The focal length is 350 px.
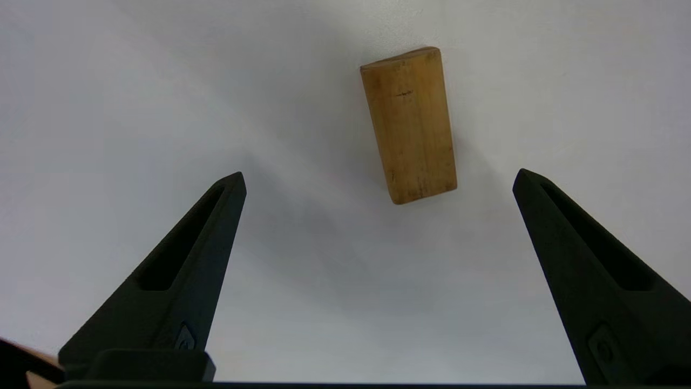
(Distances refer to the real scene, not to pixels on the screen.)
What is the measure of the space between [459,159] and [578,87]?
0.08 metres

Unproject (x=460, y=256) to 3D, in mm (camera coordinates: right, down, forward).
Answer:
(79, 42, 240)

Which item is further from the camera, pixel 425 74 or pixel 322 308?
pixel 322 308

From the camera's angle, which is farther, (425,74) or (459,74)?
(459,74)

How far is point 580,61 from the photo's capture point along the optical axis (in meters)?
0.19

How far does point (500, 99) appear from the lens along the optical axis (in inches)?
7.76

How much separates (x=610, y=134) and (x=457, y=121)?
101 mm

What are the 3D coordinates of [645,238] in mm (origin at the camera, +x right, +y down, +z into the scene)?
(220, 31, 254)

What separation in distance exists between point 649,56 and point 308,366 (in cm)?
30.3

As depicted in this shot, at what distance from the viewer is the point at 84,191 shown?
190 millimetres

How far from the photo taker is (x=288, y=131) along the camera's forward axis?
0.633 ft

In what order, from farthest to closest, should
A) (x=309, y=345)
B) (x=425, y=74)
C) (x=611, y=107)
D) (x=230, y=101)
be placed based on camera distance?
(x=309, y=345) > (x=611, y=107) > (x=230, y=101) > (x=425, y=74)

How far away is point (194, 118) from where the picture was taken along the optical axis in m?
0.18

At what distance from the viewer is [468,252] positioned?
0.24 m

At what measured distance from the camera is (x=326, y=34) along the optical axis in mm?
173

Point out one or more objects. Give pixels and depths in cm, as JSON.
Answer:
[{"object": "rectangular block", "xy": [410, 123], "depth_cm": 16.8}]

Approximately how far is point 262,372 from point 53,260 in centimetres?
15.9

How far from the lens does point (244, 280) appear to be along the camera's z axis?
0.23 m
